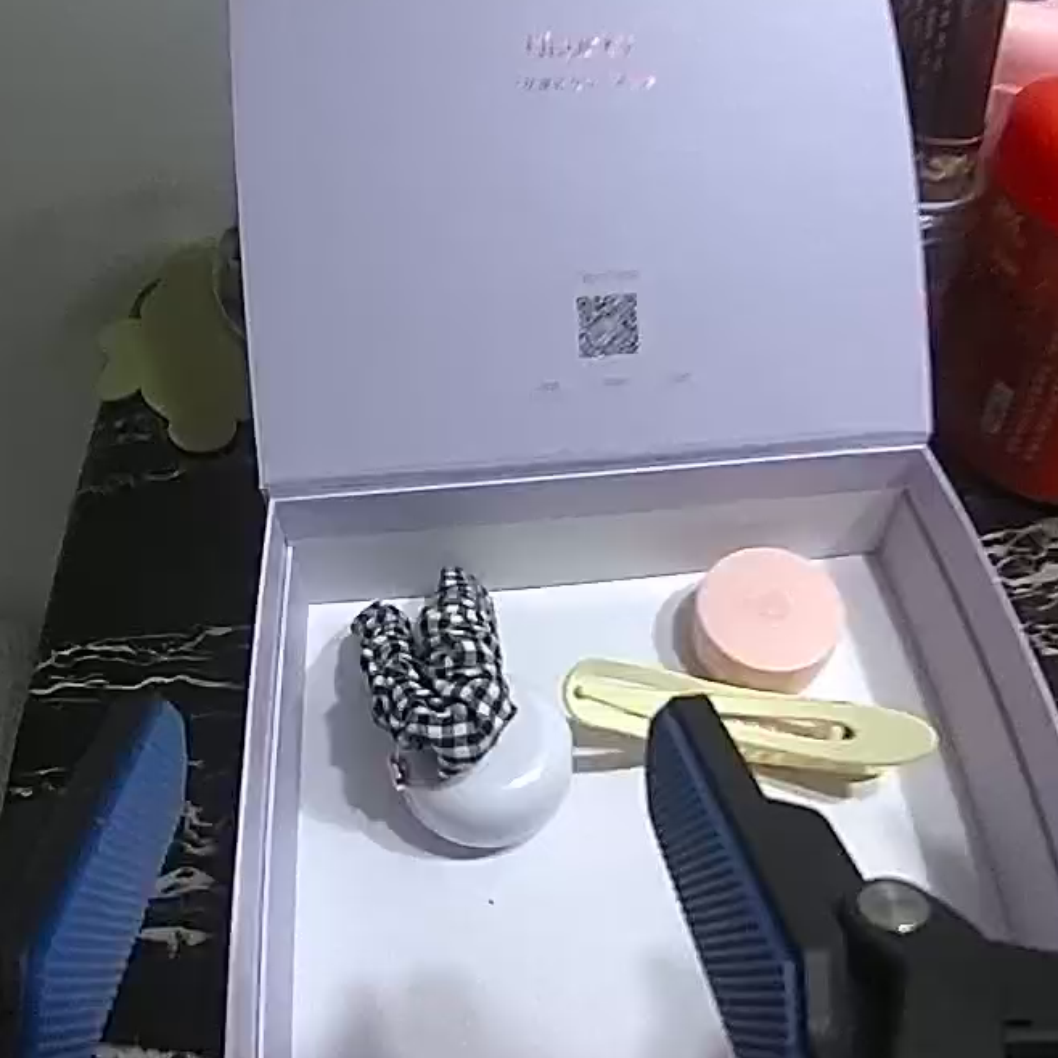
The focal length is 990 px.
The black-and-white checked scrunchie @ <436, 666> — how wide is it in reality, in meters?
roughly 0.036 m
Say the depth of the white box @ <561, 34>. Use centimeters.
roughly 29.2 cm
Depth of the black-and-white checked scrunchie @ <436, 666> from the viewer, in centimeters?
roughly 25.4 cm
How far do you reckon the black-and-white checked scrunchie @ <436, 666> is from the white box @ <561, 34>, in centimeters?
roughly 19.6 cm
